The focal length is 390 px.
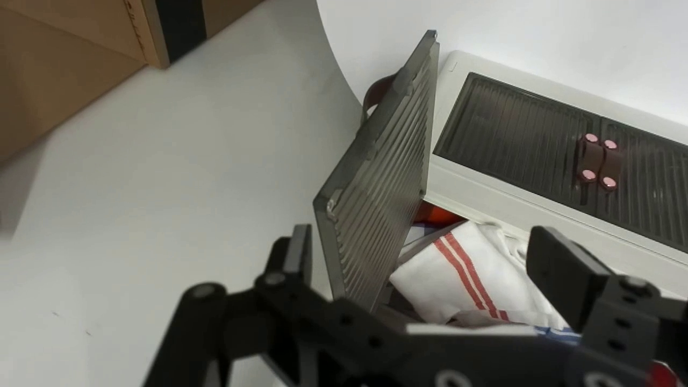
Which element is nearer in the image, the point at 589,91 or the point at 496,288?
the point at 496,288

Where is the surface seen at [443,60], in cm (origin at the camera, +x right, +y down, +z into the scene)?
(16.8, -22.3, 66.1)

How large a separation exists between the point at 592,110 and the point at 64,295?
86.3 cm

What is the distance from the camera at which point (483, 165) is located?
0.490 meters

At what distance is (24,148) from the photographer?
807mm

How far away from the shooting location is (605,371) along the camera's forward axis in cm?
7.5

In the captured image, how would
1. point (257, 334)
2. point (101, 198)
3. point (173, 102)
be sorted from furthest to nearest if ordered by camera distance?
point (173, 102)
point (101, 198)
point (257, 334)

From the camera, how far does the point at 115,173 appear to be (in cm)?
79.9

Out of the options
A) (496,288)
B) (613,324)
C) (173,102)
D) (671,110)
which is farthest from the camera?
(173,102)

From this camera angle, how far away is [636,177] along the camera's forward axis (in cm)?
50.3

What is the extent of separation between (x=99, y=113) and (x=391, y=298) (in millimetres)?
777

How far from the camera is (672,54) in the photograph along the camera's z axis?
1.701 feet

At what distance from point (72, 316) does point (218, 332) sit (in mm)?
667

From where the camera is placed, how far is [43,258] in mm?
667

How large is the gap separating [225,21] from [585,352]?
126.6cm

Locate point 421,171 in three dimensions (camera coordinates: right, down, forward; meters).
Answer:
(0.083, -0.023, 0.418)

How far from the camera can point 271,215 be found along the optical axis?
77.7cm

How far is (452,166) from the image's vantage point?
18.97 inches

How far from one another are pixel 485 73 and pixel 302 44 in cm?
70.5

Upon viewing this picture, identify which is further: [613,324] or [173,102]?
[173,102]

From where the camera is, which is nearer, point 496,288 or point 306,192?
point 496,288

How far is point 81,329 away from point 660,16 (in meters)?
0.913

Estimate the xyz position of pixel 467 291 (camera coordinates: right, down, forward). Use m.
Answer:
(0.158, 0.126, 0.505)
